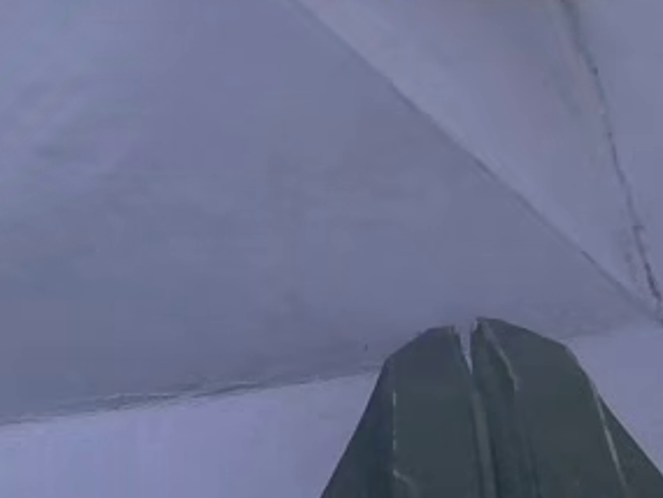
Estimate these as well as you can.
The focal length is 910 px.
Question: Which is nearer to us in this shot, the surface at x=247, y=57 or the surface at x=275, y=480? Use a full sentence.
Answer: Between the surface at x=247, y=57 and the surface at x=275, y=480, the one more in the foreground is the surface at x=275, y=480.

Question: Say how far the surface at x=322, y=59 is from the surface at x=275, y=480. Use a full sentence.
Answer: The direct distance between the surface at x=322, y=59 and the surface at x=275, y=480 works out to 0.055 metres.

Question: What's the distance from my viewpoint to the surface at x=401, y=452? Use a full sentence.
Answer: From the lens, the surface at x=401, y=452 is about 0.067 metres away.

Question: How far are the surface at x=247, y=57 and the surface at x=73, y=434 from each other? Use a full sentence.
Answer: distance from the surface at x=247, y=57 to the surface at x=73, y=434 is roughly 0.051 metres

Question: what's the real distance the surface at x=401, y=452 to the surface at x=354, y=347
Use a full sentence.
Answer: A string stretched from the surface at x=401, y=452 to the surface at x=354, y=347 would measure 0.037 metres.

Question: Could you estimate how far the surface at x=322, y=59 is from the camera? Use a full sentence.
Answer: The depth at the surface at x=322, y=59 is 0.119 metres.

